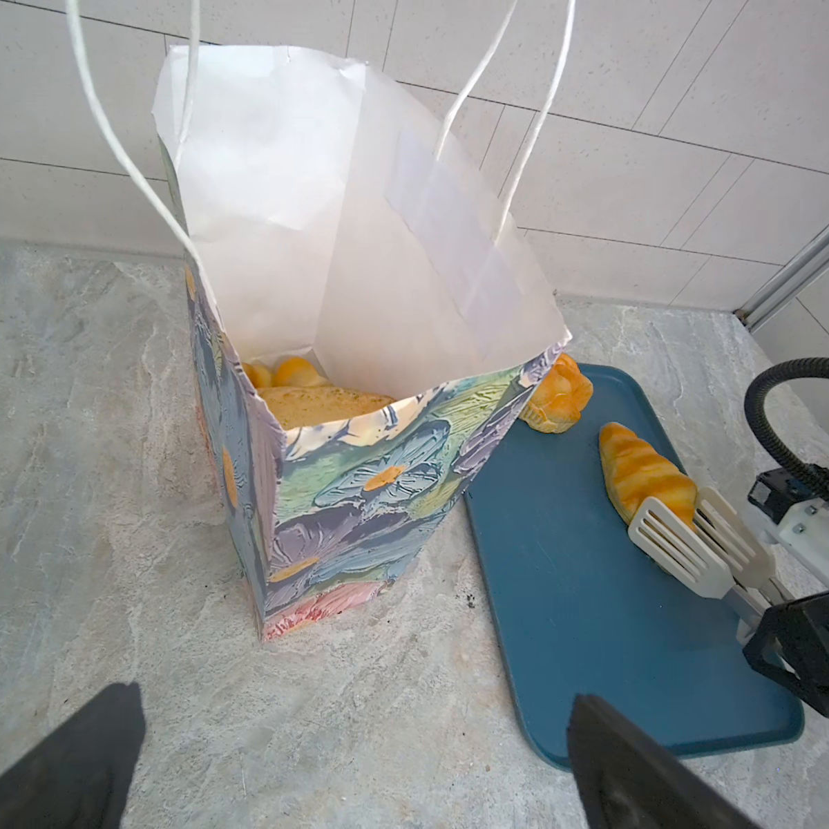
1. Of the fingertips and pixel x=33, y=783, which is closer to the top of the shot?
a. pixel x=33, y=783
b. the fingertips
b.
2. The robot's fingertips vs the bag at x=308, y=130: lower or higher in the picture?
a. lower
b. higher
a.
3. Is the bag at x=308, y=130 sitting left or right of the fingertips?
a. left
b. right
a.
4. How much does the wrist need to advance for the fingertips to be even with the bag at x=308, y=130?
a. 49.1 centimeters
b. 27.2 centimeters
b.
